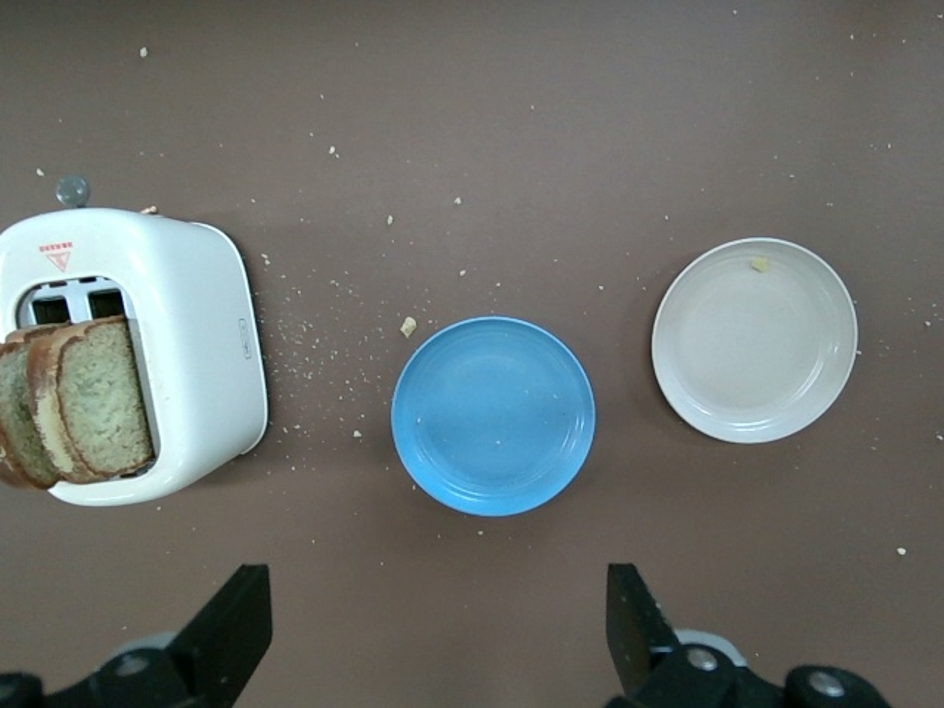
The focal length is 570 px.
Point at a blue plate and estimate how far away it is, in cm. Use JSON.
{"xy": [494, 415], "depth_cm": 57.1}
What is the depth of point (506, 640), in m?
0.605
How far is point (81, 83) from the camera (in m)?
0.544
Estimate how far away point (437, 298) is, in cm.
56.4
